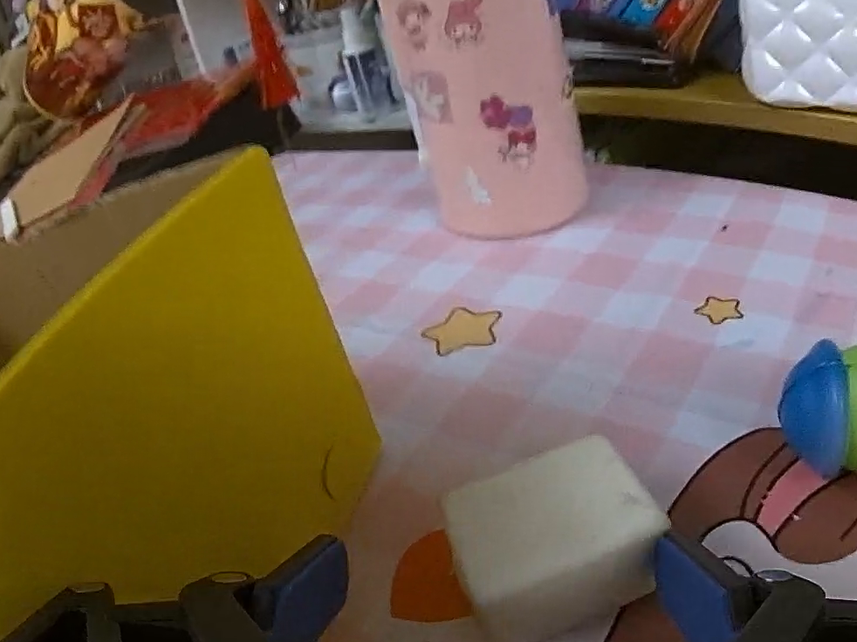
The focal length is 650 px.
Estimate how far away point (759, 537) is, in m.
0.17
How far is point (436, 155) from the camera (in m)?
0.32
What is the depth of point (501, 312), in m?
0.28
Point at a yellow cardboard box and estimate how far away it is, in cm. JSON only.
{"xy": [135, 397], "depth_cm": 12.0}
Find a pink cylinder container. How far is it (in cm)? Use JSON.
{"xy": [480, 83], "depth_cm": 28.1}
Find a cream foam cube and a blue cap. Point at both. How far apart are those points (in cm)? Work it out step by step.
Cream foam cube: pixel (554, 536), depth ~ 15.6 cm
Blue cap: pixel (815, 409), depth ~ 16.6 cm
Difference across the image ~ 8.0 cm
Depth difference = 16.6 - 15.6 = 1.0 cm
Straight-line distance = sqrt(difference across the image**2 + depth difference**2) = sqrt(8.0**2 + 1.0**2) = 8.1 cm
